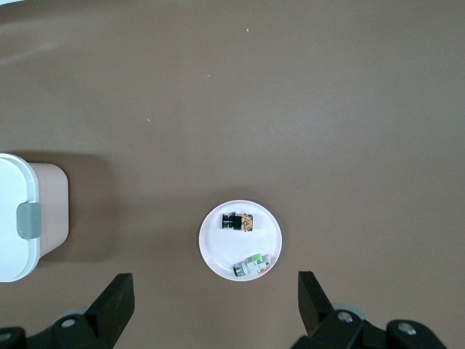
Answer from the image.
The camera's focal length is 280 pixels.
From this vantage point, how far off is the white plate at (225, 247)?

64.0cm.

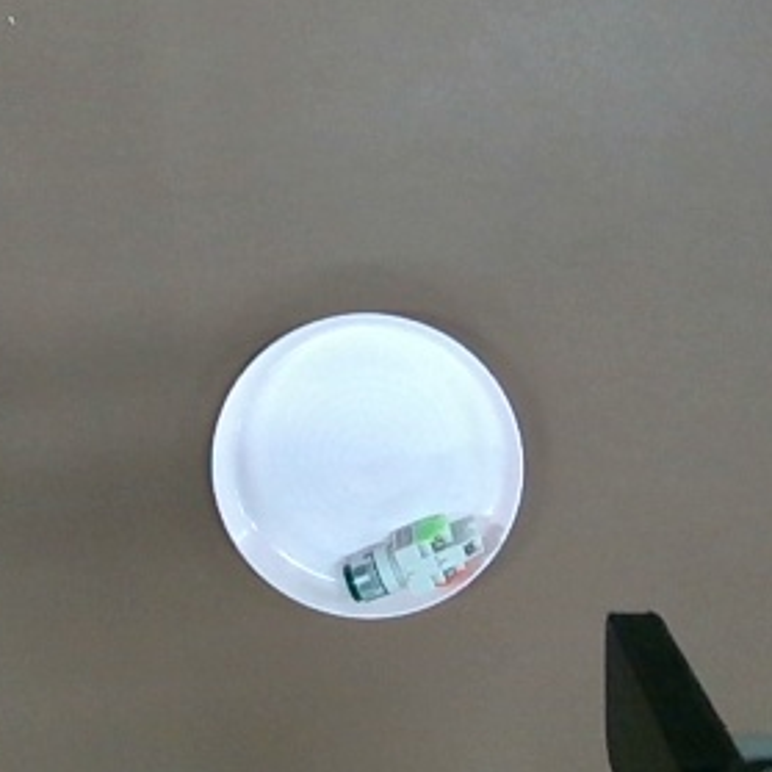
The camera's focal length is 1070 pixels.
From this vantage point, how far off is the white plate at (366, 424)?

64.2cm.

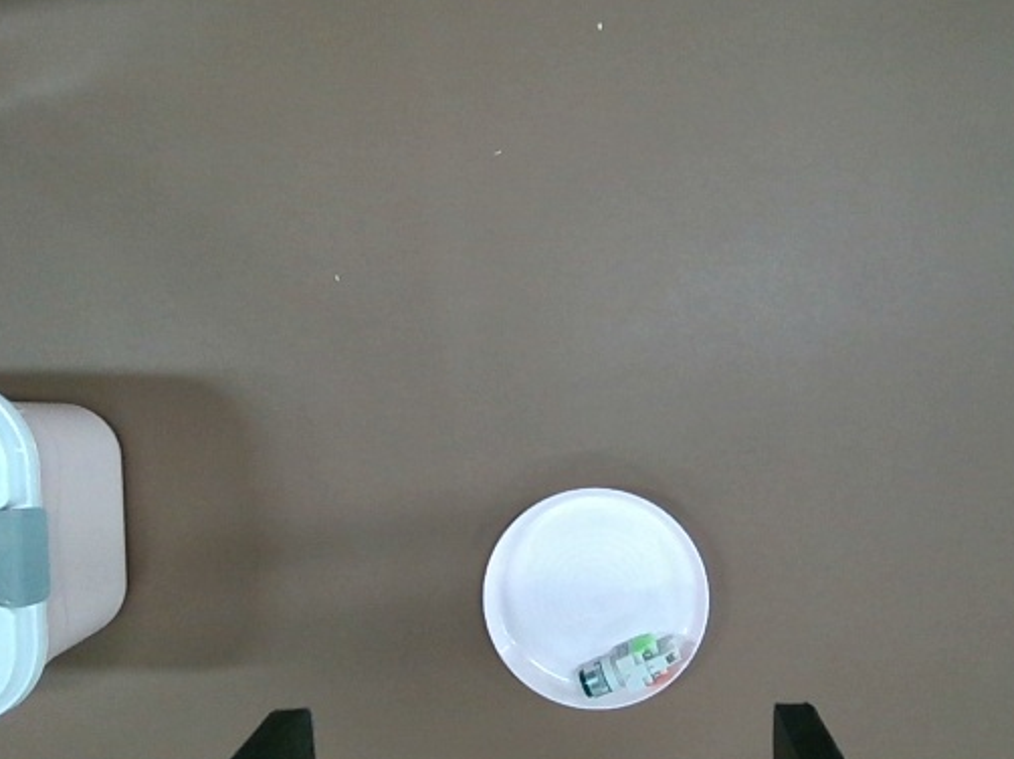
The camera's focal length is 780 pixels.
From this vantage point, how far off is the white plate at (594, 570)?

64.8cm.

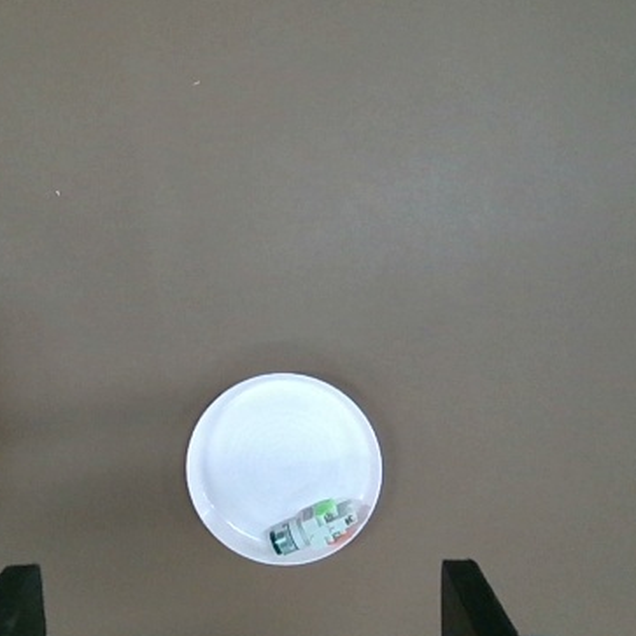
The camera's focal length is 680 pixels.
From this vantage point, how far off is the white plate at (281, 444)?

64.9cm.

